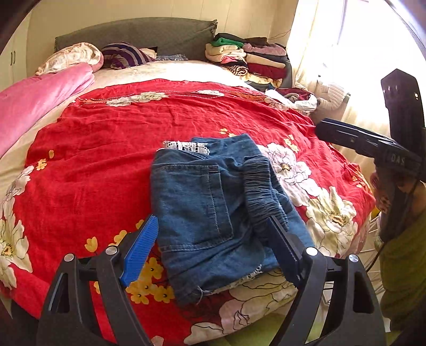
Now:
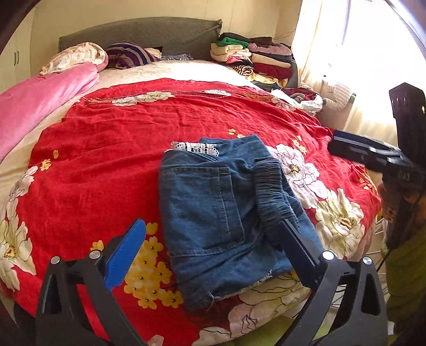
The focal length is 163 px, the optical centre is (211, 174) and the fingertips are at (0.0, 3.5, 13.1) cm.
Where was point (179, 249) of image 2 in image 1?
[169, 244]
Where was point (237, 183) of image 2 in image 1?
[226, 180]
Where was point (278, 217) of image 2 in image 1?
[265, 213]
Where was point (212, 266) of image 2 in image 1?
[201, 260]
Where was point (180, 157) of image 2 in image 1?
[172, 156]
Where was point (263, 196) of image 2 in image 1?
[252, 192]
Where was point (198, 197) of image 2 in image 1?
[188, 194]
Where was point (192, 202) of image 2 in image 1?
[182, 199]
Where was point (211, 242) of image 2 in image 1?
[201, 238]
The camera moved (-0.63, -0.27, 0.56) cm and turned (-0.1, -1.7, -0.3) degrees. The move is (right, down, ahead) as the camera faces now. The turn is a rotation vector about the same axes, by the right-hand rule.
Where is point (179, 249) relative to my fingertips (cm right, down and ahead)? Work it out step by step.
Match in image 1: (169, 244)
Lens distortion: small
With the camera's turn undone = (169, 244) rotated by (0.1, 1.7, 0.3) degrees = (174, 243)
Parallax in y = 243 − 249 = -6 px, too small to triangulate
Depth ≈ 13.8 cm
Right of the camera ≈ -3.0 cm
Down from the camera ≈ 6.9 cm
From the fingertips = (right, down, depth) − fingertips = (-3.0, 6.9, 13.8) − (0.0, 3.5, 13.1) = (-3.0, 3.4, 0.7) cm
Would closing now pinch that exact spot? no
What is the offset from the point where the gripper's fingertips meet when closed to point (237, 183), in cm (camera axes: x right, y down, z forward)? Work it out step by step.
Match in image 1: (226, 180)
Lens distortion: small
With the camera's turn undone = (226, 180) rotated by (0.1, 1.7, 0.3) degrees = (231, 180)
Parallax in x = 231 − 237 = -6 px, too small to triangulate
Depth ≈ 18.7 cm
Right of the camera = (x − centre x) × depth / focal length = (237 − 211) × 18.7 / 163 = 3.0 cm
Down from the camera = (y − centre y) × depth / focal length = (183 − 174) × 18.7 / 163 = 1.0 cm
From the fingertips = (right, down, depth) − fingertips = (3.0, 1.0, 18.7) − (0.0, 3.5, 13.1) = (3.0, -2.5, 5.6) cm
Would closing now pinch that exact spot? no
